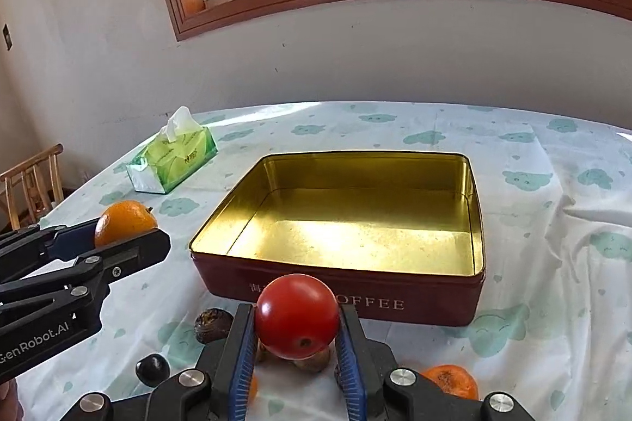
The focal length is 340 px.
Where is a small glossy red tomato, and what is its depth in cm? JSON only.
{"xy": [295, 311], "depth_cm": 10.7}
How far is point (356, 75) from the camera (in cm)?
71.4
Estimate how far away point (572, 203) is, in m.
0.276
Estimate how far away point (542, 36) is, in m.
0.441
